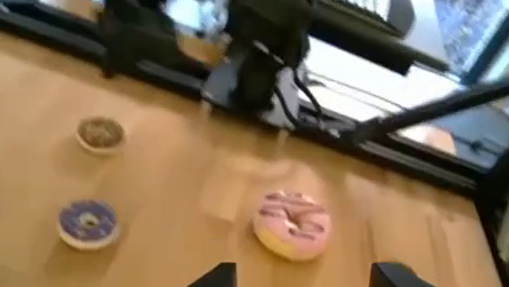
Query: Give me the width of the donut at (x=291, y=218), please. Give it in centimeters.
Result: 7.5
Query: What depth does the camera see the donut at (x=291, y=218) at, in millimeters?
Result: 432
